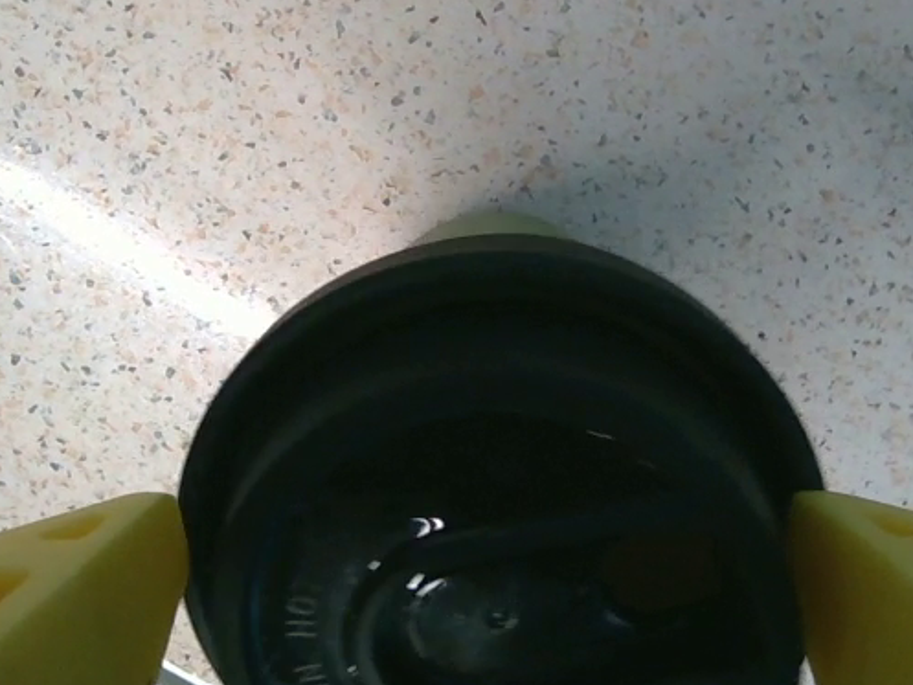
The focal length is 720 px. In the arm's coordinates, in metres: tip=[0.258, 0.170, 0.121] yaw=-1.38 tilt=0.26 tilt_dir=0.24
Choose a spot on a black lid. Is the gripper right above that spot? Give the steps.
Black lid: pixel (496, 493)
Going straight down, the gripper lands at: (481, 527)
Gap right in the image ~ 0.002 m
Gap up in the image ~ 0.011 m
Image right, in the arm's axes = (cos(yaw), sin(yaw)) = (cos(-1.38), sin(-1.38)) = (0.190, -0.982)
Image up, in the arm's axes = (-sin(yaw), cos(yaw)) = (0.982, 0.190)
Move = gap right * image right + gap up * image up = 0.002 * (0.190, -0.982) + 0.011 * (0.982, 0.190) = (0.011, 0.000) m
Goal = tip + move = (0.258, 0.170) + (0.011, 0.000) = (0.269, 0.170) m
Length of the move = sqrt(0.011**2 + 0.000**2) = 0.011 m
Lined up (within 0.02 m)? 0.011 < 0.02, so yes
